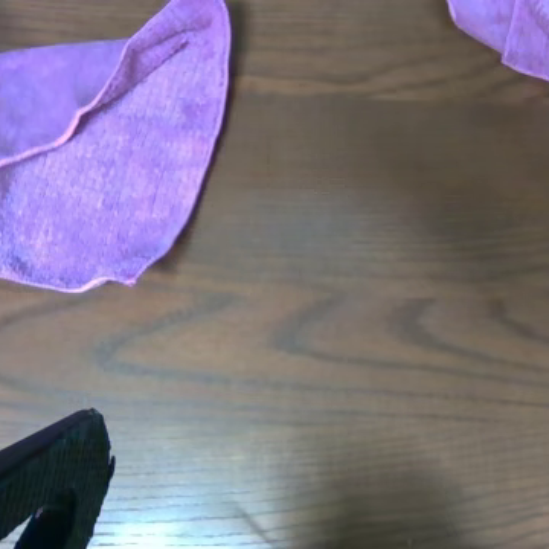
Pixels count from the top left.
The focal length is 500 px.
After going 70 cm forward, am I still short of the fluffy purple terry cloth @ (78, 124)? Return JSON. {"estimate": false}
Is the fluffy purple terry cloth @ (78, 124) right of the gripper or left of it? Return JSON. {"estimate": "left"}
